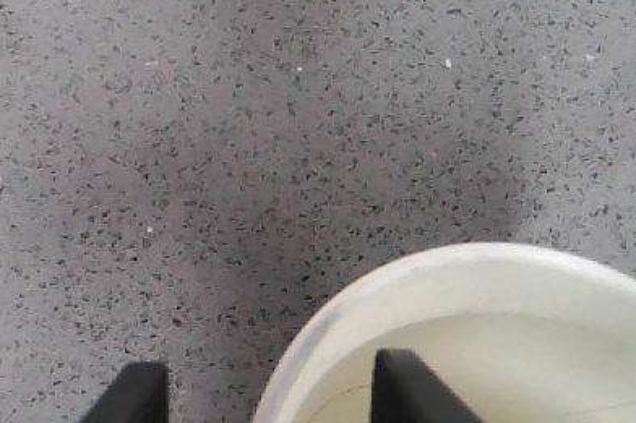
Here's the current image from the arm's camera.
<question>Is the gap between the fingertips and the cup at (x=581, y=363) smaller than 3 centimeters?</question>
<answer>No.</answer>
